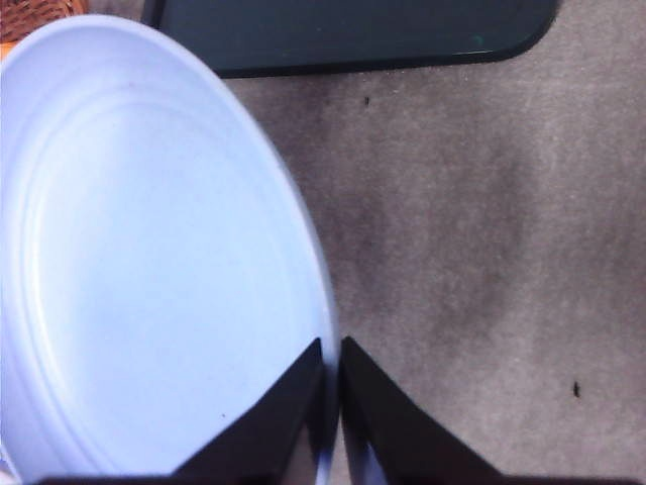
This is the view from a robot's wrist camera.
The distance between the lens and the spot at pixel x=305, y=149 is 25.4 cm.
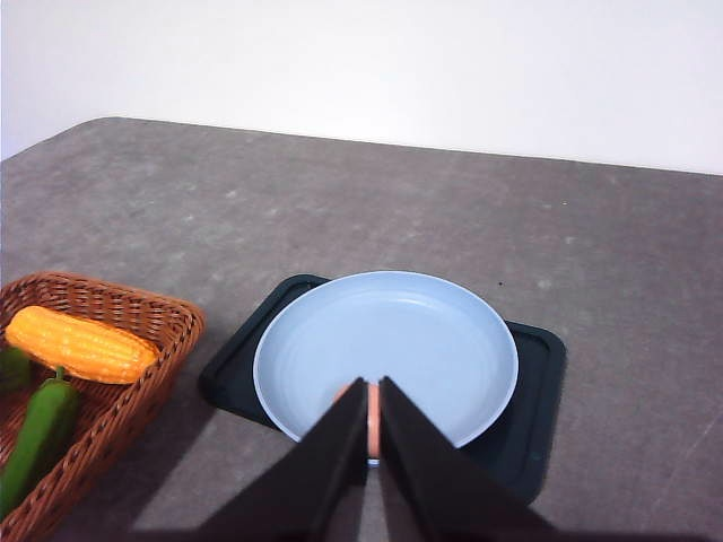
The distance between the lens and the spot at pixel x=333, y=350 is 42.5 cm.
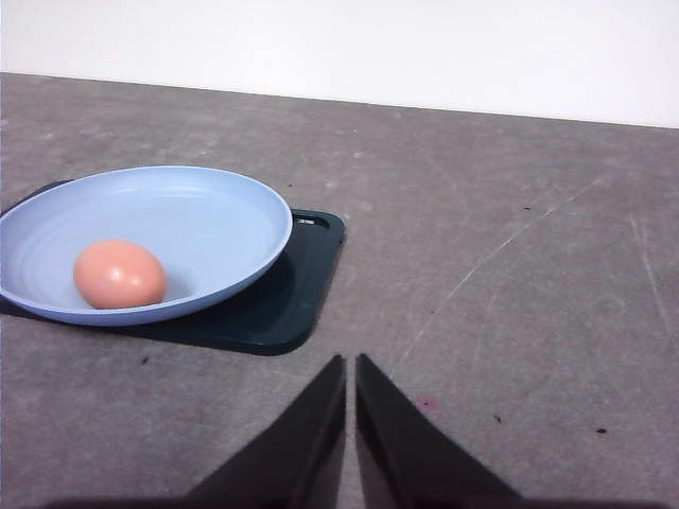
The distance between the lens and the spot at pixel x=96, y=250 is 28.0 cm.
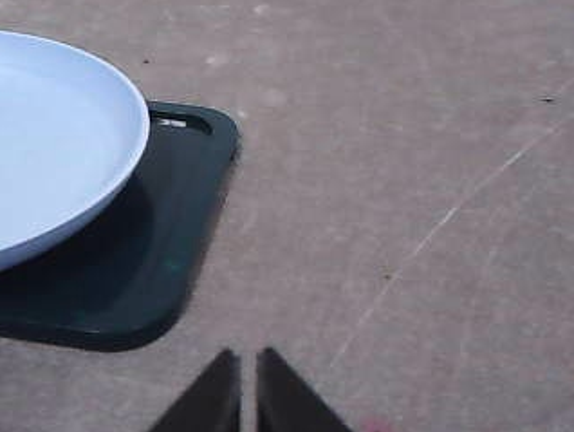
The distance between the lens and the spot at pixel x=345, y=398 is 27.5 cm.
